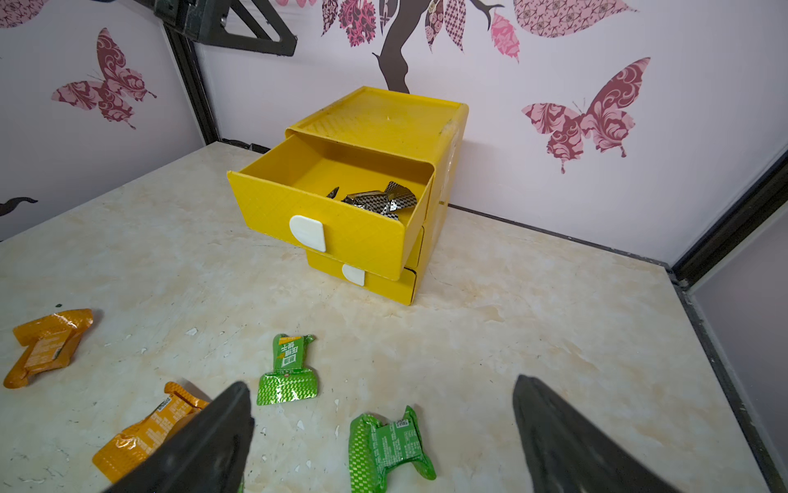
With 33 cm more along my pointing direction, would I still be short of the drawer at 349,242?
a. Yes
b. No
b.
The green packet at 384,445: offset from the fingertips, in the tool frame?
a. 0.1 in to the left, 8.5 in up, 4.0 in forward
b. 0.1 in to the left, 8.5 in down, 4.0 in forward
b.
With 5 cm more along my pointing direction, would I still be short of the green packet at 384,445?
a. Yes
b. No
a.
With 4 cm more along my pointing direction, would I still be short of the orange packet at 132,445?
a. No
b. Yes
b.
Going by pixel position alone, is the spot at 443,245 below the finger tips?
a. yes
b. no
b.
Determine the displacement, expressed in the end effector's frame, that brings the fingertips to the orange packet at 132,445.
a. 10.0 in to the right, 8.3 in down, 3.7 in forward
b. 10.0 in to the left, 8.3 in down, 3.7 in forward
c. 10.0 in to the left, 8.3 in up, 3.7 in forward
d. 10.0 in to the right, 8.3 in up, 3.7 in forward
b.
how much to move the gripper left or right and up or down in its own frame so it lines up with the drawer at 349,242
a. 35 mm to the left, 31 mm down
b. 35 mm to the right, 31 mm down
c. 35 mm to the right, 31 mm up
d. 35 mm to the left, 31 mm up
a.
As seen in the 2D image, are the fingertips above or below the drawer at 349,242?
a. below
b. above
a.
